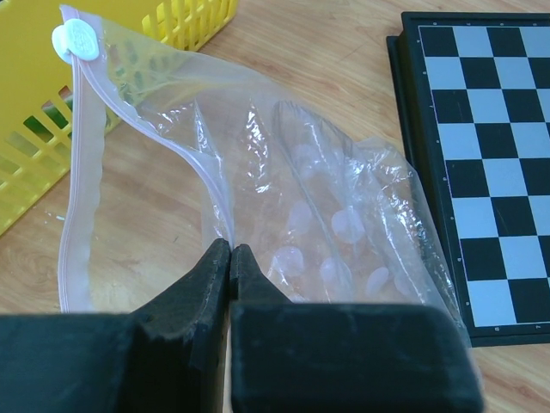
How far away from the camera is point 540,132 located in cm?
36.2

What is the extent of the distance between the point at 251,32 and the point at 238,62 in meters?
0.041

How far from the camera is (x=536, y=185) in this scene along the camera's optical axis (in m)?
0.347

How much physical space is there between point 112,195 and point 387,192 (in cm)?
25.0

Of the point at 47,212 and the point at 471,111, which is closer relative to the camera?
the point at 47,212

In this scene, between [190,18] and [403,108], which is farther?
[403,108]

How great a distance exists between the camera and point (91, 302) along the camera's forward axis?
293 millimetres

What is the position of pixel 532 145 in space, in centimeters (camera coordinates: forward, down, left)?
(35.7, -5.6, -23.7)

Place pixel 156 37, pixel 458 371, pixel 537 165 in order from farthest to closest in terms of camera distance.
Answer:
pixel 537 165, pixel 156 37, pixel 458 371

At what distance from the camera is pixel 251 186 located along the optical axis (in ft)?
1.058

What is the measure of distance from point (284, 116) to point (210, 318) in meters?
0.287

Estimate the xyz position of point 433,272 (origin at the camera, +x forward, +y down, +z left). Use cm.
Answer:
(32.1, 5.5, -13.3)

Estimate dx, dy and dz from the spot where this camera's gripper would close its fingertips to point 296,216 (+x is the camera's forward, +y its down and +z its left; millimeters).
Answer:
(176, -9, -35)

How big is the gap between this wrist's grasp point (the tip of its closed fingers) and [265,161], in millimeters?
190

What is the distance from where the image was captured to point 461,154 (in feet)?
1.132

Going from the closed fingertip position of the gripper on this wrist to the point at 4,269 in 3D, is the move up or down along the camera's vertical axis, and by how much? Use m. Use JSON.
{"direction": "down", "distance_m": 0.038}

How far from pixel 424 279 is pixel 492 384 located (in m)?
0.116

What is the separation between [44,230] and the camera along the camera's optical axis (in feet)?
1.023

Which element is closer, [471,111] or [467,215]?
[467,215]

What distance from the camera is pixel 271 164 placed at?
1.080 feet

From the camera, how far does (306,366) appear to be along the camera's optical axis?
0.031m

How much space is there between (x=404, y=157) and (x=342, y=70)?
0.116 m

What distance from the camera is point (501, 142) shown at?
354 mm

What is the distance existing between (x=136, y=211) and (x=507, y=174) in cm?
33.7

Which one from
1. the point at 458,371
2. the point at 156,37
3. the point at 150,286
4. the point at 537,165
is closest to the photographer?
the point at 458,371

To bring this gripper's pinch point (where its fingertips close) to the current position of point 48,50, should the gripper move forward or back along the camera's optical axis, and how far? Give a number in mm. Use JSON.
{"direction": "forward", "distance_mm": 58}

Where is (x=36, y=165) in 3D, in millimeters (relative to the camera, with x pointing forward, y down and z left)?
(279, -33, 191)
